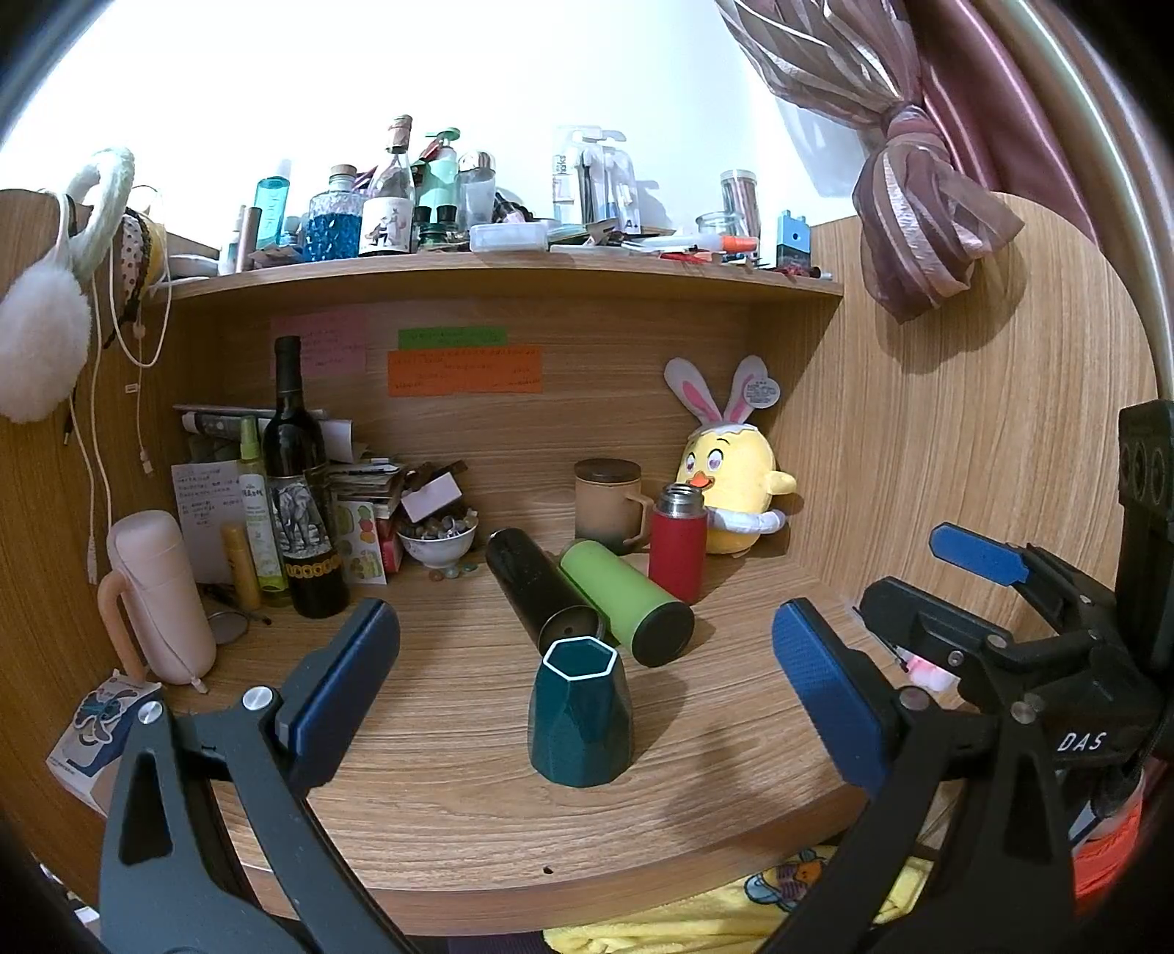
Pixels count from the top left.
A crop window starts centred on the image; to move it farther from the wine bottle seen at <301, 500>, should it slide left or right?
right

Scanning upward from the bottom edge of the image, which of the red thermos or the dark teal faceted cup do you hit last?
the red thermos

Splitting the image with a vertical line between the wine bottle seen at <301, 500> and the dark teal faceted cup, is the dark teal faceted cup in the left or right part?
right

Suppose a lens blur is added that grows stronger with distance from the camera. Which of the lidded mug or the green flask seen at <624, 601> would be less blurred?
the green flask

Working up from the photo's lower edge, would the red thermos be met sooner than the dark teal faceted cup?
no

